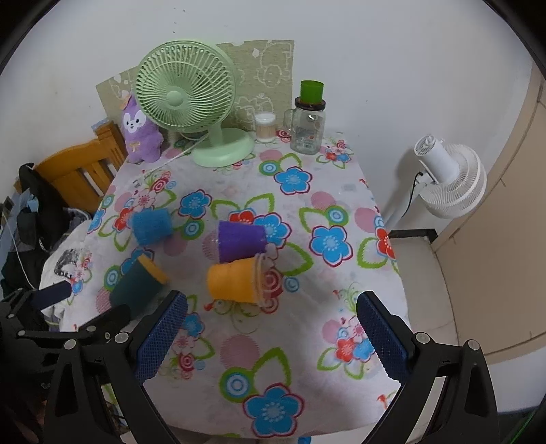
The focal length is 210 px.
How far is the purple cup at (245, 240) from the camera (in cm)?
32.4
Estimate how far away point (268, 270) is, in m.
0.36
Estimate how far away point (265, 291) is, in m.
0.34
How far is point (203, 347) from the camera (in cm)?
28.4
